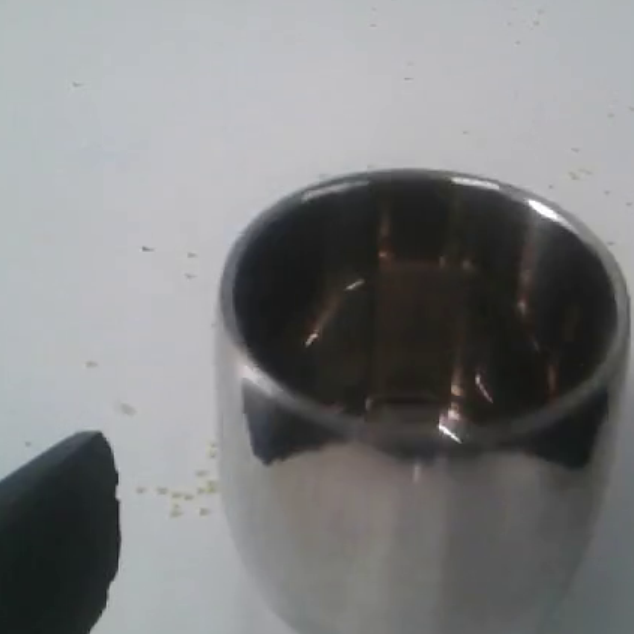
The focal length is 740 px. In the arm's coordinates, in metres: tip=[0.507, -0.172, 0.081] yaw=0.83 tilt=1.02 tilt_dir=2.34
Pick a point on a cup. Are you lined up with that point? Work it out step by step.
Cup: pixel (423, 264)
Going straight down, the gripper lands at: (366, 591)
Gap right in the picture ≈ 0.008 m
Gap up in the picture ≈ 0.062 m
Picture right, in the arm's axes = (cos(yaw), sin(yaw)) = (cos(0.83), sin(0.83)) = (0.675, 0.738)
Picture up, in the arm's axes = (-sin(yaw), cos(yaw)) = (-0.738, 0.675)
Move = gap right × picture right + gap up × picture up = 0.008 × (0.675, 0.738) + 0.062 × (-0.738, 0.675) = (-0.040, 0.048) m
Goal = tip + move = (0.507, -0.172) + (-0.040, 0.048) = (0.467, -0.124) m
Distance to move = √((-0.040)² + 0.048²) = 0.062 m
Lined up (within 0.02 m)? 0.062 ≥ 0.02, so no
